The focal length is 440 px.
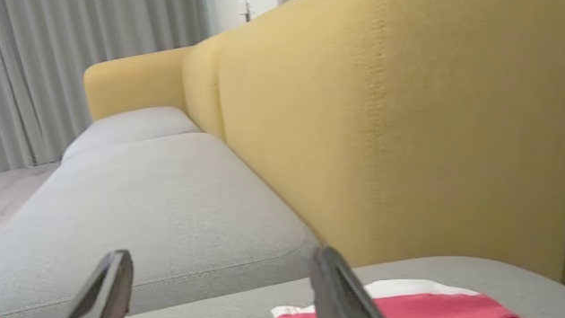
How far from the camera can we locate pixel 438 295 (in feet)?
1.035

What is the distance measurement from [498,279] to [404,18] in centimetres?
28.9

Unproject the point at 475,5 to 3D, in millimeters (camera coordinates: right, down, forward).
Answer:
(204, -161, 536)

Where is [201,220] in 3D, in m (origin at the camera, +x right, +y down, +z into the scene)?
(-0.121, 0.091, 0.650)

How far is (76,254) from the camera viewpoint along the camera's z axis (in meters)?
0.575

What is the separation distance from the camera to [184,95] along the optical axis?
2.686 metres

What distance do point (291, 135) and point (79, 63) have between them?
3043mm

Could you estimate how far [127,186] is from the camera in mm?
844

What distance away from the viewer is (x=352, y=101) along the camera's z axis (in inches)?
22.27

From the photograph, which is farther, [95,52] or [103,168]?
[95,52]

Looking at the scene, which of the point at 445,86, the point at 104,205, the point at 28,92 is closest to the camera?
the point at 445,86

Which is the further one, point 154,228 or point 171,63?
point 171,63

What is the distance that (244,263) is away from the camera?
56.8cm

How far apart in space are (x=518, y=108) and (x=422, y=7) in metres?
0.165

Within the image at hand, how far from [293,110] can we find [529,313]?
1.587ft

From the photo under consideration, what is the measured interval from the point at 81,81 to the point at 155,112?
1.363 meters

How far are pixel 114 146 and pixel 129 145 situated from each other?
5.1 cm

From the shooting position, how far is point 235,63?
1238mm

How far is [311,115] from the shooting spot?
676 millimetres

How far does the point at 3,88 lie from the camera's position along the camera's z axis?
10.369ft

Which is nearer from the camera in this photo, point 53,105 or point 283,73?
point 283,73

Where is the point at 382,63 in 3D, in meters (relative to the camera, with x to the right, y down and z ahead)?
(0.109, -0.104, 0.535)

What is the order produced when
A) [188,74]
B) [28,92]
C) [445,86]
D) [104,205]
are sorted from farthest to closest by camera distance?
[28,92] → [188,74] → [104,205] → [445,86]
